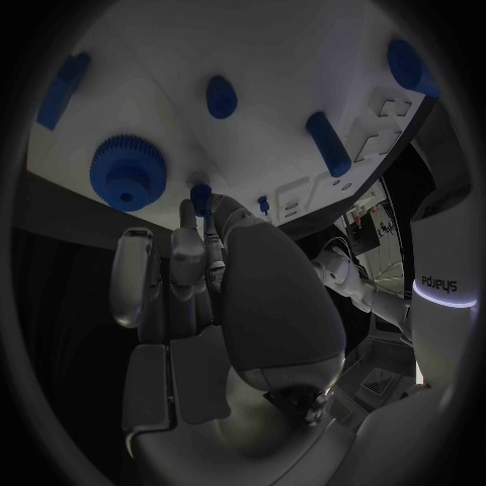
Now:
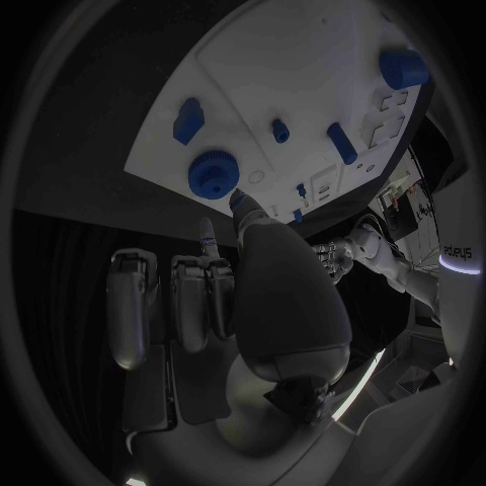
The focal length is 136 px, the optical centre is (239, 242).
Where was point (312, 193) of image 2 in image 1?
[277, 209]
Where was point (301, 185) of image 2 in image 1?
[263, 198]
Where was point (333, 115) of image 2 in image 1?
[319, 104]
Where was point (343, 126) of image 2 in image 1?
[332, 121]
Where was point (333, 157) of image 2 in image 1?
[308, 167]
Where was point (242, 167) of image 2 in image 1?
[175, 166]
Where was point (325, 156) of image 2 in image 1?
[298, 164]
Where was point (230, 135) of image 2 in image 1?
[147, 112]
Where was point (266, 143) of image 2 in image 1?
[204, 126]
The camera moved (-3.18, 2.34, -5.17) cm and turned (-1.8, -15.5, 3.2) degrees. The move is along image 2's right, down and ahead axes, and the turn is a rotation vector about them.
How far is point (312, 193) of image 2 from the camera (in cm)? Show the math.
Match in image 1: (277, 209)
Lens distortion: too large to triangulate
Depth by eye ~ 26.3 cm
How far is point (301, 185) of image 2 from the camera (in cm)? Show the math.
Match in image 1: (263, 198)
Lens distortion: too large to triangulate
Depth by eye ~ 22.5 cm
